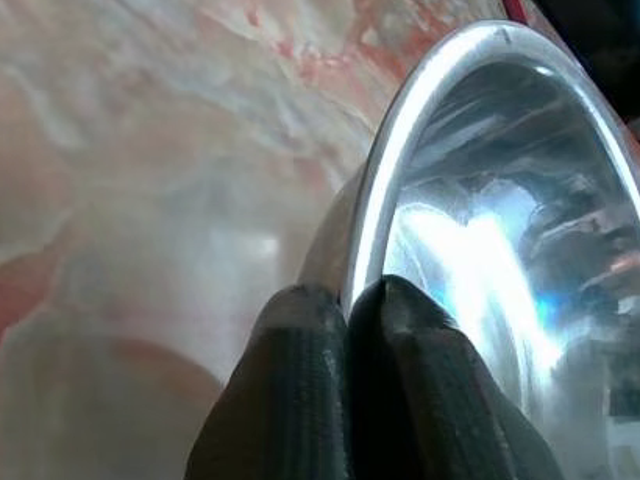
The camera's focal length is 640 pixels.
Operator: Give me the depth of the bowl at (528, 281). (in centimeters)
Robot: About 21.2 cm.
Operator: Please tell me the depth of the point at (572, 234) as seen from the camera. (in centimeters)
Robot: About 20.8 cm.
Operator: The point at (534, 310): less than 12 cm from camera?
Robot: No.
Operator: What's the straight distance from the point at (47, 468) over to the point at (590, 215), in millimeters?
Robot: About 174 mm.
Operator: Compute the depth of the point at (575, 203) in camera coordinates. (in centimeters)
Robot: About 20.3 cm.
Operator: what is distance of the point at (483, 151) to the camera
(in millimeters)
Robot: About 181 mm.
